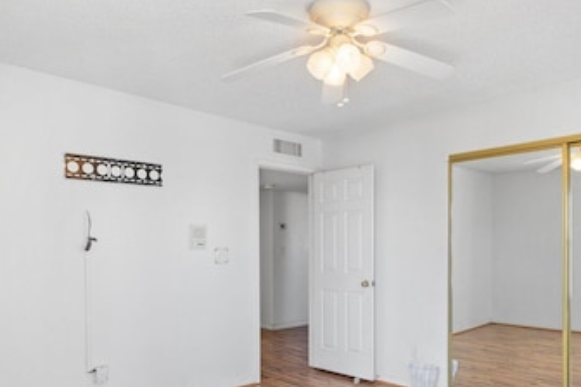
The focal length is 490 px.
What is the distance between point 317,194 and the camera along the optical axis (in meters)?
5.42

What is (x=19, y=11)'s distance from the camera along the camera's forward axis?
276cm

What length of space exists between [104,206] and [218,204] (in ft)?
3.55

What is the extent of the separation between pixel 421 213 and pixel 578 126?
1.45 metres

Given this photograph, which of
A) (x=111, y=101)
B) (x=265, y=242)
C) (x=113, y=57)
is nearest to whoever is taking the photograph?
(x=113, y=57)

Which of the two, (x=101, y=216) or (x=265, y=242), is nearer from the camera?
(x=101, y=216)

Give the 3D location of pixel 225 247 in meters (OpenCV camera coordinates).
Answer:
(-0.61, 0.53, 4.65)

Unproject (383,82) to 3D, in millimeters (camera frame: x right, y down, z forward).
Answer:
(687, -798, 3758)

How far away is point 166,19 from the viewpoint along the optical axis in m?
2.82

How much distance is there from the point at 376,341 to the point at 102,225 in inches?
109

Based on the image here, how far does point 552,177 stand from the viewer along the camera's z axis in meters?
3.86

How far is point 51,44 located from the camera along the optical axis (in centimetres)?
319

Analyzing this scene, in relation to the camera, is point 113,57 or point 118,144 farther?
point 118,144

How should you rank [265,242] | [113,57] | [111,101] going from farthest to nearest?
1. [265,242]
2. [111,101]
3. [113,57]

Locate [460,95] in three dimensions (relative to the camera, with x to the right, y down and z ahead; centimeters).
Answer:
(137, -76, 406)

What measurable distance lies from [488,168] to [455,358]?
5.55 ft

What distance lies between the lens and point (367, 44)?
8.63 feet

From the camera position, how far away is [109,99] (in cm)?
401

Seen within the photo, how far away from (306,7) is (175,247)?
2403 millimetres

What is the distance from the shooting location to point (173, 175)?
433cm

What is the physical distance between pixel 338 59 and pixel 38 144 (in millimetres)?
2273

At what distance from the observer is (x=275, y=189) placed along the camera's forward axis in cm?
822

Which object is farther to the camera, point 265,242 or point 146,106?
point 265,242
